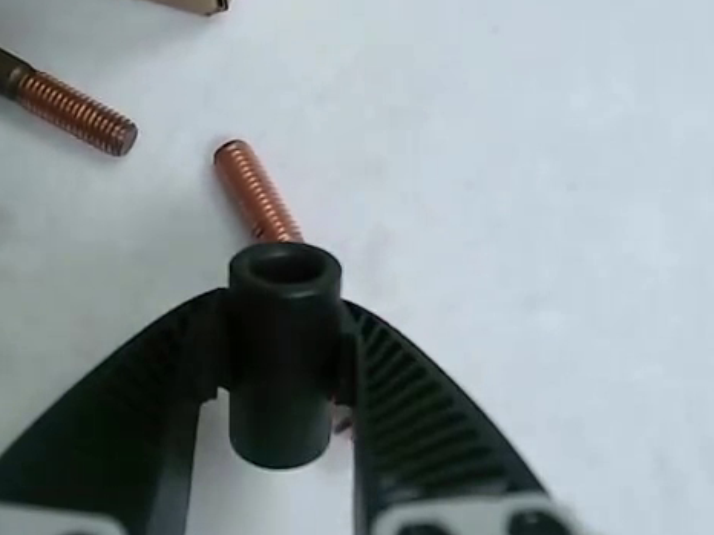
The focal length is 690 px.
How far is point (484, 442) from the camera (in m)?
0.092
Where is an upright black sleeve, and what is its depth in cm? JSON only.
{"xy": [284, 293], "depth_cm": 11.5}
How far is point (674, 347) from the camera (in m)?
0.156
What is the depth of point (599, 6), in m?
0.176
